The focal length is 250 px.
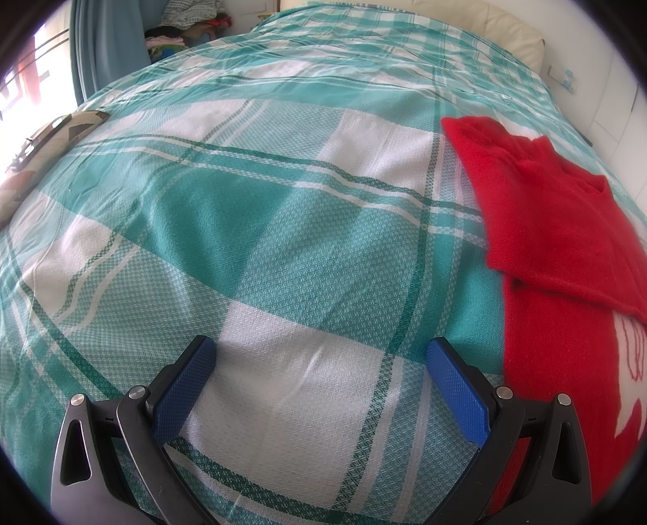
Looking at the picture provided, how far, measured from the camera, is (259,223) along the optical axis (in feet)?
0.390

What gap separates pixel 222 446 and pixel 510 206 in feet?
0.587

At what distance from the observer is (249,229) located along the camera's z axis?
117 millimetres

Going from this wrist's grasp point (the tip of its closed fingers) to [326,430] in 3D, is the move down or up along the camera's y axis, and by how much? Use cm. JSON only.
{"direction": "down", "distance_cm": 2.3}

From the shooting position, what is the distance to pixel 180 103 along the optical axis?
0.712 ft

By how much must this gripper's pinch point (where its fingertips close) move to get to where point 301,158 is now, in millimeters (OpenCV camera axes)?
(-12, -106, 20)

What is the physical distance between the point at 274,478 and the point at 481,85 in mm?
783

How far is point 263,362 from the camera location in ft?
0.289

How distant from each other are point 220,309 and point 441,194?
0.141m

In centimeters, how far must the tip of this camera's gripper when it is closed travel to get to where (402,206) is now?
8.3

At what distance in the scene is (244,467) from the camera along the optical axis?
0.211ft

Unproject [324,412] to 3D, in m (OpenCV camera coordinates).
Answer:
(0.001, 0.052, 0.079)

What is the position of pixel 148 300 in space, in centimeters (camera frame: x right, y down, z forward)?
(-7.7, 1.5, 9.2)

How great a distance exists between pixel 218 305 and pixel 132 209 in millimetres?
96

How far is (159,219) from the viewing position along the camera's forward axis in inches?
4.64

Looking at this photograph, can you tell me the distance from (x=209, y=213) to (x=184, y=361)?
0.257 feet

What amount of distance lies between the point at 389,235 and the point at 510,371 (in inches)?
3.58

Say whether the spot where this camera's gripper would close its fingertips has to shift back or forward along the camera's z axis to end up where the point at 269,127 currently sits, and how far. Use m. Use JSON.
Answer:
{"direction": "forward", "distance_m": 0.040}

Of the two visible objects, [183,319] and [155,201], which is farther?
[155,201]

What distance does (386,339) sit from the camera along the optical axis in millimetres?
92

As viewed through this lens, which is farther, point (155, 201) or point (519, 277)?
point (155, 201)

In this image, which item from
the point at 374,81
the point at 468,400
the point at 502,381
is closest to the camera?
the point at 468,400

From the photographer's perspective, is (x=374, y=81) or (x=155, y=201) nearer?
(x=155, y=201)

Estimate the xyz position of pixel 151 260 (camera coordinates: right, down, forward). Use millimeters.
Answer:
(-84, -3, 104)

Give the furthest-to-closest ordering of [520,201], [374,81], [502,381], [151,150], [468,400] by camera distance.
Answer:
[374,81]
[151,150]
[520,201]
[502,381]
[468,400]

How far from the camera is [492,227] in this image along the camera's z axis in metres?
0.113

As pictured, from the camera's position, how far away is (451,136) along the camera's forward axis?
15.5 cm
